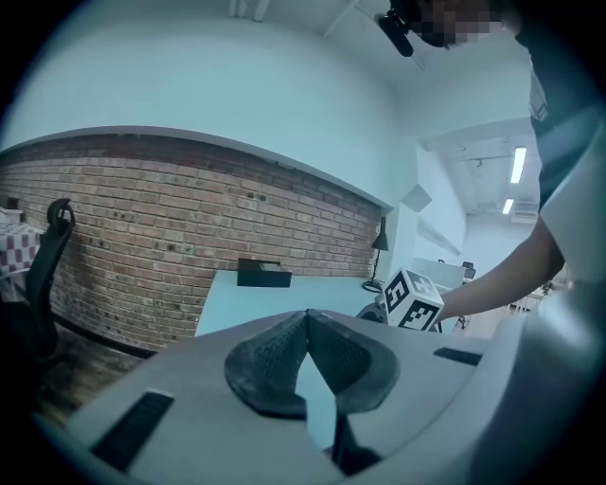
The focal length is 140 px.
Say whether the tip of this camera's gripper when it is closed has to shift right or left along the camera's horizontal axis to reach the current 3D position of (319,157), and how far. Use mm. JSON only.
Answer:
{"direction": "right", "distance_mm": 88}

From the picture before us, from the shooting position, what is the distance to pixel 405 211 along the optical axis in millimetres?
1150

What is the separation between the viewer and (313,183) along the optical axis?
939 millimetres

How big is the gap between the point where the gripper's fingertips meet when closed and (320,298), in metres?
0.578

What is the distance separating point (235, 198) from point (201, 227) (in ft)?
0.807

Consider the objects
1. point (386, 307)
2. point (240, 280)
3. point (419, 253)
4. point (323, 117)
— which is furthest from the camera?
point (419, 253)

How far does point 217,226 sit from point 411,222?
5.277ft

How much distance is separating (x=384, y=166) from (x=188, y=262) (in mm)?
1578

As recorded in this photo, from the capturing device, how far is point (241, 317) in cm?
38.0

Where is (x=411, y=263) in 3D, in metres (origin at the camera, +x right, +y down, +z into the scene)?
(1.124, 0.246, 1.279)

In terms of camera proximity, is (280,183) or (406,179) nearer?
(280,183)

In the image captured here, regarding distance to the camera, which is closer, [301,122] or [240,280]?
[240,280]

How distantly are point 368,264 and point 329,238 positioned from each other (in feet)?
1.767

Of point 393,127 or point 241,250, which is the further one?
point 393,127

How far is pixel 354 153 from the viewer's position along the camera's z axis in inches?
35.39

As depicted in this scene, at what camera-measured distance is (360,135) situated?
2.987ft

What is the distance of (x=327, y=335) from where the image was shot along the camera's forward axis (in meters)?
0.081

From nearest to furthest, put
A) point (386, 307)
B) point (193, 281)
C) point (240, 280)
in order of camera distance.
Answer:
point (386, 307) → point (240, 280) → point (193, 281)

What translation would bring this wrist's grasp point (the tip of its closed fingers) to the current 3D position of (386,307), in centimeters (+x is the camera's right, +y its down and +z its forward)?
(12.3, 5.3, 8.5)

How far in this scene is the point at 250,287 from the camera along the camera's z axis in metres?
0.603

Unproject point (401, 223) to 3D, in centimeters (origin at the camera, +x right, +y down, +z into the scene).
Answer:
(88.0, -15.4, 113.2)

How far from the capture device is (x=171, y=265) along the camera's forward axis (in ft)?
2.014

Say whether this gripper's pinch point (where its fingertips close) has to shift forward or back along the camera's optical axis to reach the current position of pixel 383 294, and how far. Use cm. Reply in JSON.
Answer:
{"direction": "forward", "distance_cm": 10.9}

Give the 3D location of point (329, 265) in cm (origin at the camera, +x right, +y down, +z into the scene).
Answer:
(20.0, 19.3, 106.0)

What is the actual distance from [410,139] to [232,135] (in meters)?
1.482

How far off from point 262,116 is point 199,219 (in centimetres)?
65.5

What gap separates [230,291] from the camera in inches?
20.67
